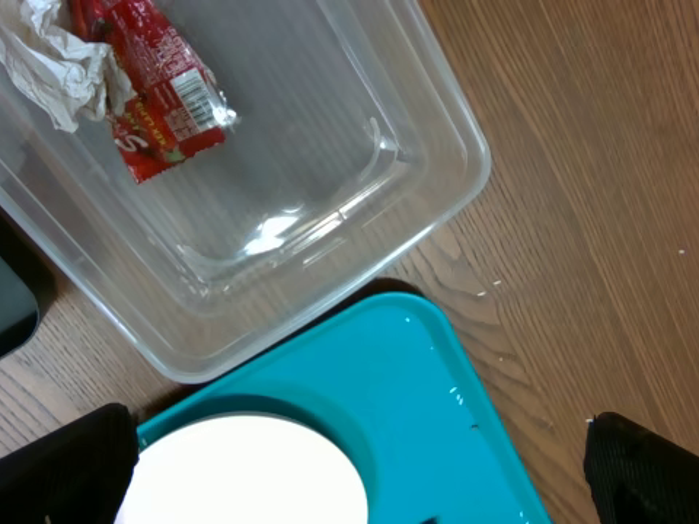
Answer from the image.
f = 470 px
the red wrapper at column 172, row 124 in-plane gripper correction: Left 0.105 metres, up 0.027 metres
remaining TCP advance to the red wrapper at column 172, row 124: 0.197 metres
